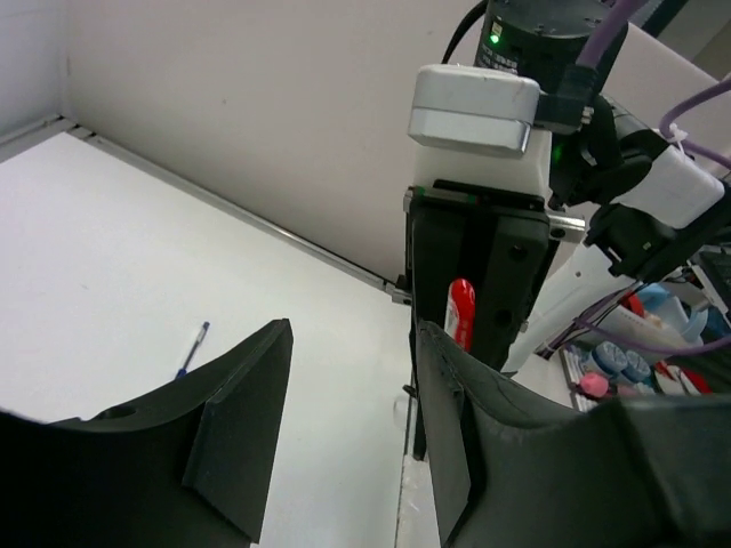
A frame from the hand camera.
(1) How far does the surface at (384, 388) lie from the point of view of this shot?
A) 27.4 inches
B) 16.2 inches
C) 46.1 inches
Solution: A
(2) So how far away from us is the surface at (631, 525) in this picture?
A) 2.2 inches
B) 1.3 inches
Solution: B
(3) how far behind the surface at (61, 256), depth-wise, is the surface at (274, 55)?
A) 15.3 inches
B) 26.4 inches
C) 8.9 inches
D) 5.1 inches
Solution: D
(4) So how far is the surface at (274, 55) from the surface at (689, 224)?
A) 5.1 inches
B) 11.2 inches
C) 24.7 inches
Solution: C
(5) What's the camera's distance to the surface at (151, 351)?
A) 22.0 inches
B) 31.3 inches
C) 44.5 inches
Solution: A
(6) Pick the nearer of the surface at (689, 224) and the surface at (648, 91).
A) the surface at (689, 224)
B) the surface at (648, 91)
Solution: A
